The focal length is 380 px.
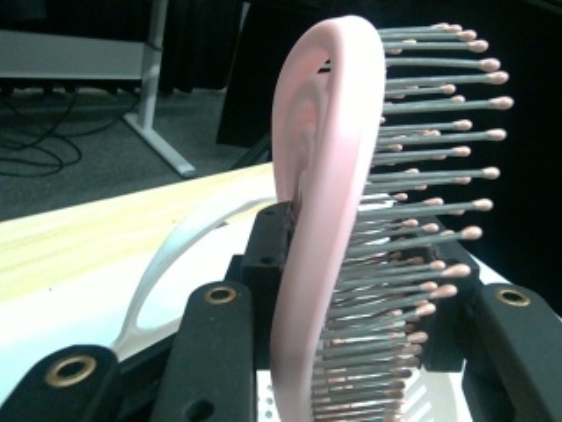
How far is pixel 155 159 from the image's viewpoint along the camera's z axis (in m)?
1.631

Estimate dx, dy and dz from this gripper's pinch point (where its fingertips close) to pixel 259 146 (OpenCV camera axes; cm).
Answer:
(-9.9, -25.2, 135.5)

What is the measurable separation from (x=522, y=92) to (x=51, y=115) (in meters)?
1.746

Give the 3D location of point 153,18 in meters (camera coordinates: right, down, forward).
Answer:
(-0.474, -0.721, 1.461)

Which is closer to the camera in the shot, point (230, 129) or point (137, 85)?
point (230, 129)

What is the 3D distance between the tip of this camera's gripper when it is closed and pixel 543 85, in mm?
1143

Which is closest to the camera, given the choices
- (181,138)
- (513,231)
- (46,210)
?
(513,231)

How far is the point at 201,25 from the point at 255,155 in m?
1.013

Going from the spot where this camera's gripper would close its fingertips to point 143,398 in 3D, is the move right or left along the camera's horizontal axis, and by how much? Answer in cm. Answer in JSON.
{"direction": "left", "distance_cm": 4.1}

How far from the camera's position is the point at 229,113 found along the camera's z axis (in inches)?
62.20

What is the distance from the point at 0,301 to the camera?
0.876 feet

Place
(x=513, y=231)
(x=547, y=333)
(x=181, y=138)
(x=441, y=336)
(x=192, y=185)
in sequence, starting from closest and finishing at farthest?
(x=547, y=333), (x=441, y=336), (x=192, y=185), (x=513, y=231), (x=181, y=138)

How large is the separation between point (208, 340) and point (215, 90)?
2.483 m

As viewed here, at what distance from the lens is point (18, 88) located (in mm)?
1692

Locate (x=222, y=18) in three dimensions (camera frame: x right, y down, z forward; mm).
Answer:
(-318, -1052, 2107)

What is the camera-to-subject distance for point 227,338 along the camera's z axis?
0.203 feet

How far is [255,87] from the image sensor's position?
150.4 centimetres

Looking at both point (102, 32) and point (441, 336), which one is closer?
point (441, 336)

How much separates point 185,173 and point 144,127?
324 mm

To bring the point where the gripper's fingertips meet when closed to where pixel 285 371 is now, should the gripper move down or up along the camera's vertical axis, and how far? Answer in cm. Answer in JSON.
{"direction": "down", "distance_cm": 2.1}

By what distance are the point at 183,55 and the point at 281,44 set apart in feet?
2.919

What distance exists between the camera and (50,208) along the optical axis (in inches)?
49.46

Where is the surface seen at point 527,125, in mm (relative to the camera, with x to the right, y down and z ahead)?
(689, -238, 1010)

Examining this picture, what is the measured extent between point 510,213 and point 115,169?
4.557 feet

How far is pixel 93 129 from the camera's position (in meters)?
1.664

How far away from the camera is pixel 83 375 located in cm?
5.8
